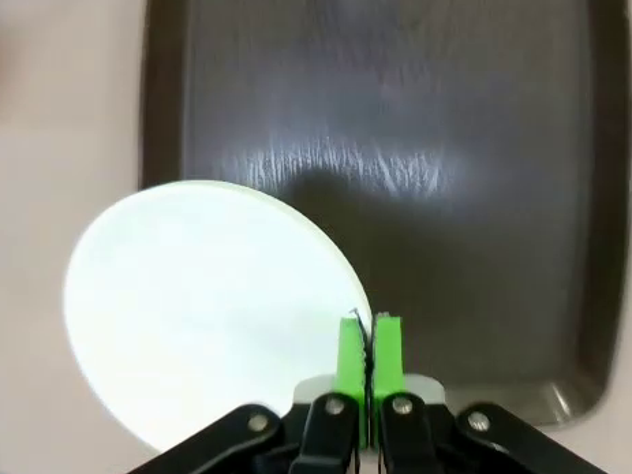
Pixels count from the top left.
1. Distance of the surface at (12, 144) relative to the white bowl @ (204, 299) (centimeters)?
25.0 centimeters.
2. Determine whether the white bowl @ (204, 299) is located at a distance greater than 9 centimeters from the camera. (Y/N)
Y.
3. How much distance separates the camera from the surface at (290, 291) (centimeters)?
16.7 centimeters.
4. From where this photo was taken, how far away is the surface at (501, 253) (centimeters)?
27.8 centimeters.
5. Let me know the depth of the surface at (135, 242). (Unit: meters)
0.164 meters.
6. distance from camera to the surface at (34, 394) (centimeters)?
34.6 centimeters.
